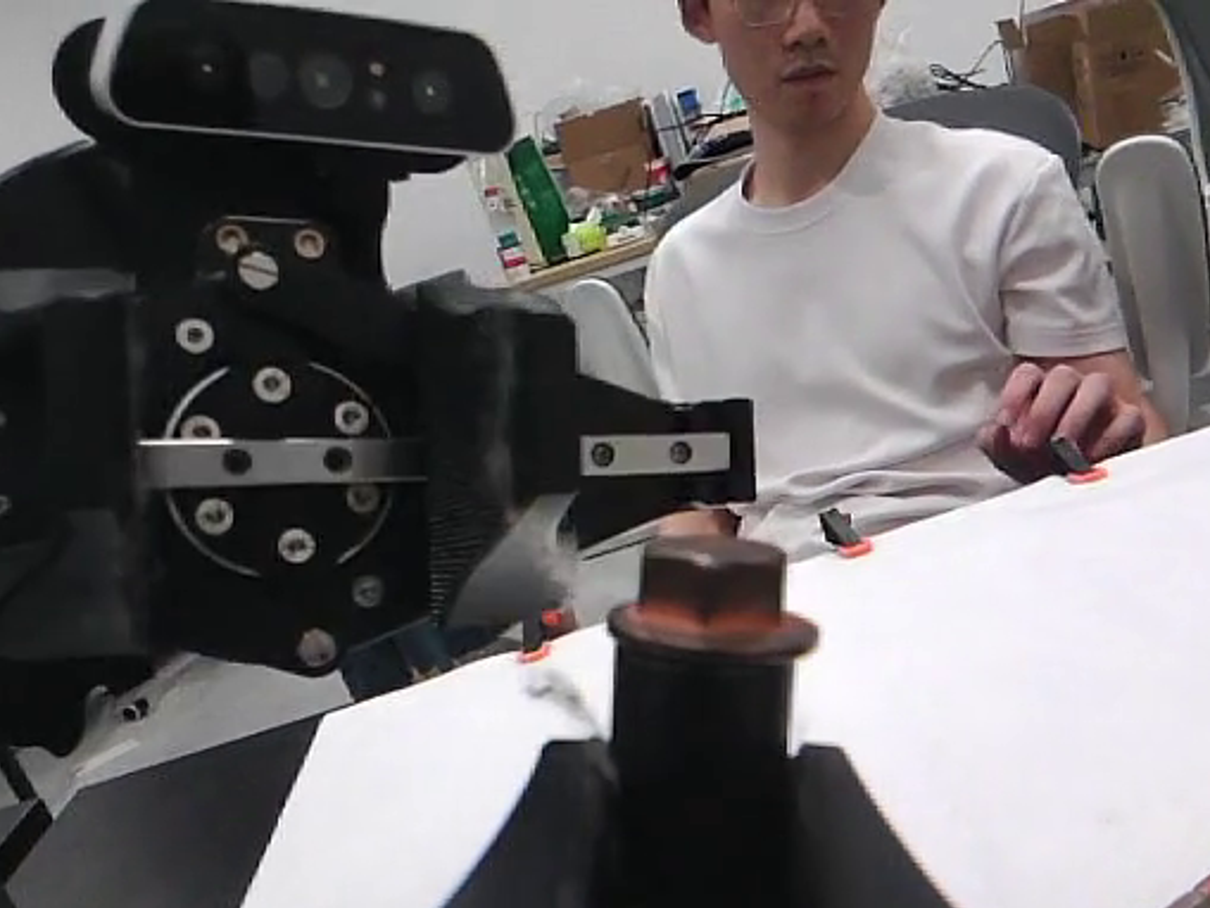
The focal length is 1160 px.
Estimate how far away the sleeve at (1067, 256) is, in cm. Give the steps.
True size ≈ 7.7 cm
Endpoints: (1001, 268), (1104, 250)
Apparent size = √((1104 - 1001)² + (268 - 250)²) = 105 px
Depth = focal length · true size / apparent size = 1160 · 7.7 / 105 = 85.1 cm
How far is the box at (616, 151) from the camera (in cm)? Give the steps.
True size ≈ 27.2 cm
Endpoints: (567, 165), (652, 142)
Apparent size = √((652 - 567)² + (165 - 142)²) = 88 px
Depth = focal length · true size / apparent size = 1160 · 27.2 / 88 = 358.5 cm
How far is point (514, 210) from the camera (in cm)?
281.3
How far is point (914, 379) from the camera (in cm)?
90.9
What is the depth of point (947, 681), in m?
0.511
